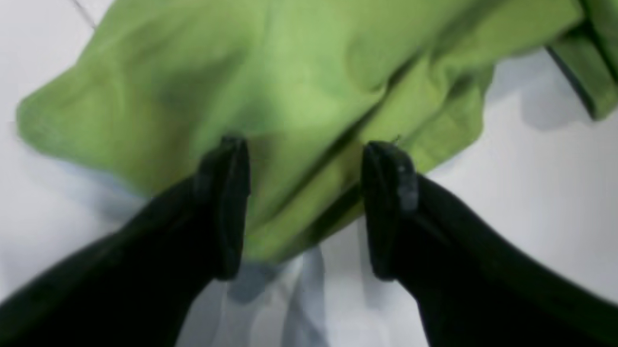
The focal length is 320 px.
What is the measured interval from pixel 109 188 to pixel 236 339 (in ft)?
0.304

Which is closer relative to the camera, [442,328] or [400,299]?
[442,328]

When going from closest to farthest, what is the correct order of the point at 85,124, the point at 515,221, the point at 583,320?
1. the point at 583,320
2. the point at 85,124
3. the point at 515,221

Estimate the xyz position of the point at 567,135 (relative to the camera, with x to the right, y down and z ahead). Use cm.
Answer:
(15.6, -2.3, 19.4)

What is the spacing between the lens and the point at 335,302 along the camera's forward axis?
16.1 centimetres

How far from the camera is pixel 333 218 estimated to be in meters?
0.154

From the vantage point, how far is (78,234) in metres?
0.143

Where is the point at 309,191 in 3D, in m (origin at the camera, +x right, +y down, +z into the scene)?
(0.000, 0.008, 0.143)

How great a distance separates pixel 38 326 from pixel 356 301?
0.140 m

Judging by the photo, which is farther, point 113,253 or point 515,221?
point 515,221

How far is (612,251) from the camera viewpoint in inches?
7.72

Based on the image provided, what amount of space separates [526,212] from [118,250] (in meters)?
0.205

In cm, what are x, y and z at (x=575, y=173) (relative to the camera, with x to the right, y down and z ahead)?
(16.1, 0.0, 19.3)

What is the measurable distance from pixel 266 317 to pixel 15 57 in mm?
166

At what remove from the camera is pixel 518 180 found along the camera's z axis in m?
0.185

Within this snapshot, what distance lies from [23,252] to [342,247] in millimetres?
145

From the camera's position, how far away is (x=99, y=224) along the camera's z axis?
0.476ft

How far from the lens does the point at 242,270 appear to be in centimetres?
15.5

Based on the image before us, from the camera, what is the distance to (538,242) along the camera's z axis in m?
0.186

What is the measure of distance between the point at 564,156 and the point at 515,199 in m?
0.044

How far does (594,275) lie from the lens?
192mm

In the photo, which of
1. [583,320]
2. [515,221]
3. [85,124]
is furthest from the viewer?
[515,221]

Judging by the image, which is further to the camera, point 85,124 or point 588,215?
point 588,215
